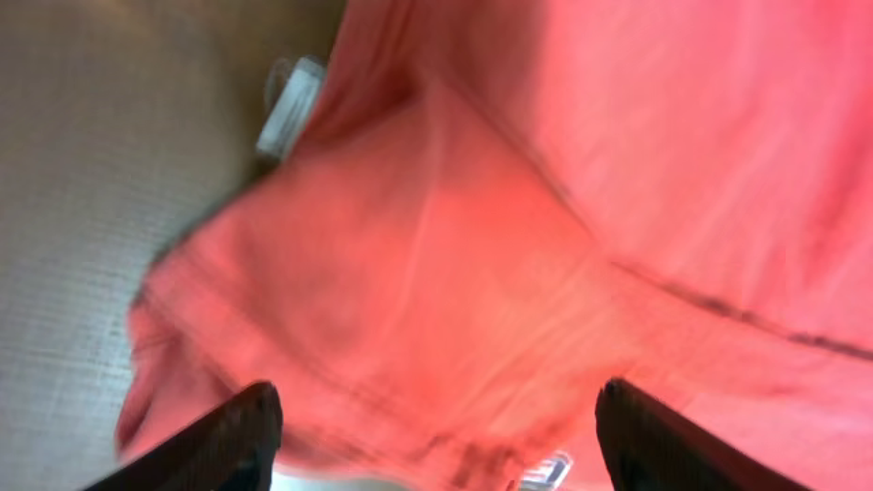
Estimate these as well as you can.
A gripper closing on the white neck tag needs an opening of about 12 millimeters.
